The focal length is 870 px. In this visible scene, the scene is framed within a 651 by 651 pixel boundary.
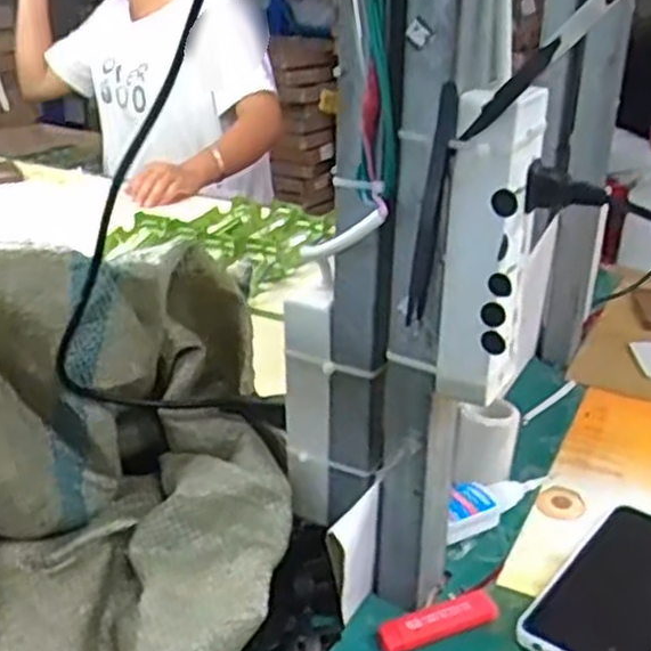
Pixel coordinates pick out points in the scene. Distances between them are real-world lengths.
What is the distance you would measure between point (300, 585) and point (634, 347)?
0.47 metres

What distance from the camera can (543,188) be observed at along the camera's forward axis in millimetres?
438

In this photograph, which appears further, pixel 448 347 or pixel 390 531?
pixel 390 531

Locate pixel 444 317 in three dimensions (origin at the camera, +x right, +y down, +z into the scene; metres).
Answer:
(0.062, -0.004, 0.458)

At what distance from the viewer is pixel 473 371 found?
18.05 inches

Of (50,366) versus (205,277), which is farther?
(205,277)

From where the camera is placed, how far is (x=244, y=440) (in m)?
0.56

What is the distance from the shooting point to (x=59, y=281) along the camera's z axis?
50.3 cm

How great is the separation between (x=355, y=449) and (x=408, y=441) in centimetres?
4.4

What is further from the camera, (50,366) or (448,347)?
(50,366)

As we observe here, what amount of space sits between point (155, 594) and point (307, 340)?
0.533ft

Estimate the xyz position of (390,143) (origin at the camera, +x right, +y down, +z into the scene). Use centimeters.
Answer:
(3.2, -9.1, 43.6)

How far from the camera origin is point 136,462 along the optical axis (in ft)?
1.93

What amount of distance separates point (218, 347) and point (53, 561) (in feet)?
0.61

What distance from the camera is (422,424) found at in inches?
19.23

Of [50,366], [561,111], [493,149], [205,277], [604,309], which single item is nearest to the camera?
[493,149]

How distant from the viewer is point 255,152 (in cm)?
138.6

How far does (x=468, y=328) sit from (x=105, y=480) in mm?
264

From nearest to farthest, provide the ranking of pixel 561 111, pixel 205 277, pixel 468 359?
pixel 468 359
pixel 205 277
pixel 561 111

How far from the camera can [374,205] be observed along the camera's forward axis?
0.44m

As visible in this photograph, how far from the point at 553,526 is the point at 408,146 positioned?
1.068 feet

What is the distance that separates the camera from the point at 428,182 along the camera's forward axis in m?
0.43

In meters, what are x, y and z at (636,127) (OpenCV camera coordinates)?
(0.918, -0.585, 2.548)
